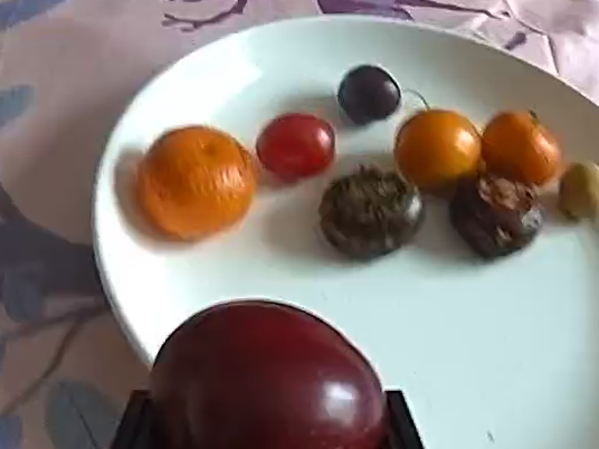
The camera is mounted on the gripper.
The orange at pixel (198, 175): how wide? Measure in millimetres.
44 millimetres
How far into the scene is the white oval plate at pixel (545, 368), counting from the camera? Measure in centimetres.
24.6 centimetres
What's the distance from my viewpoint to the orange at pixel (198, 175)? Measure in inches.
9.7 inches
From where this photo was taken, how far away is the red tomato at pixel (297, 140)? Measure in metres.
0.282 metres
